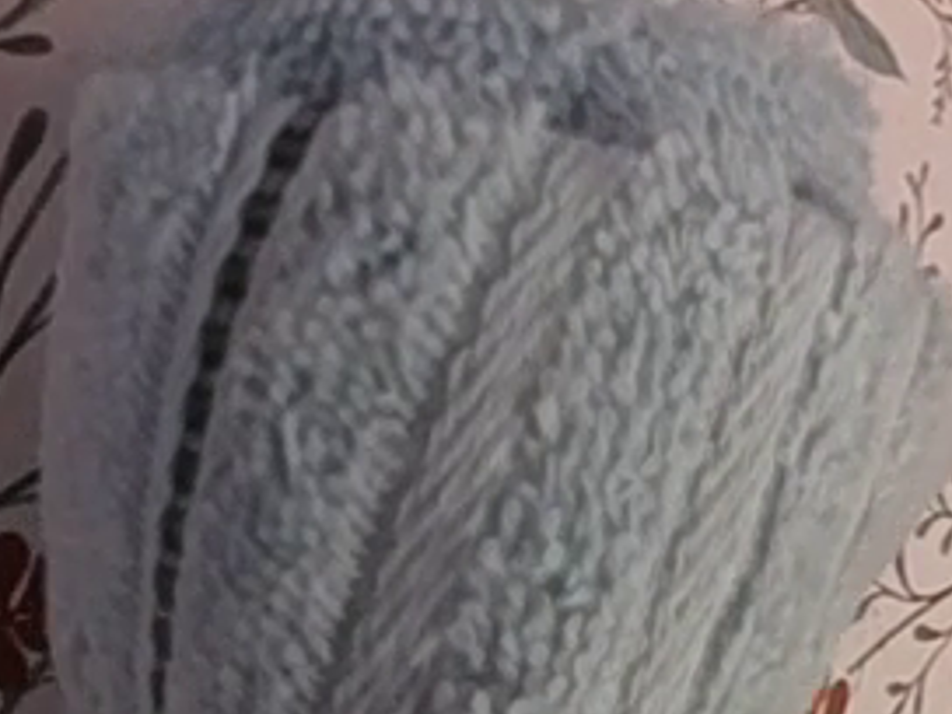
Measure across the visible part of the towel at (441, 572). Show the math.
True size: about 5.2 cm
Endpoints: (54, 572), (880, 572)
Apparent size = 880 - 54 = 826 px
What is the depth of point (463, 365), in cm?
5.9
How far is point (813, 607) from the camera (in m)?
0.066
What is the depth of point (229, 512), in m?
0.062
